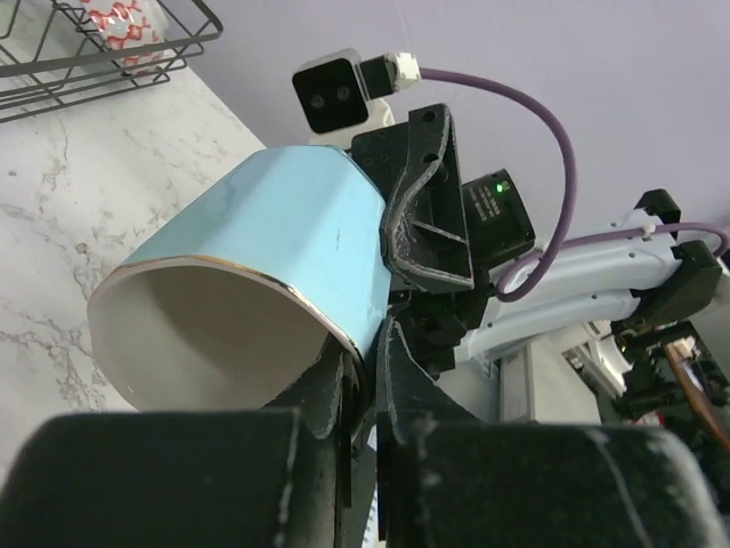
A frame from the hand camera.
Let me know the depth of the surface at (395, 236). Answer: ~16.5 cm
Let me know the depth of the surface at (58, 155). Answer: ~41.7 cm
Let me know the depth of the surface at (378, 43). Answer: ~63.6 cm
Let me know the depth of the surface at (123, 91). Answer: ~51.9 cm
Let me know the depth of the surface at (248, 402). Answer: ~16.2 cm
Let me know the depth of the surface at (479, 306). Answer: ~37.3 cm
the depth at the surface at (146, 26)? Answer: ~45.5 cm
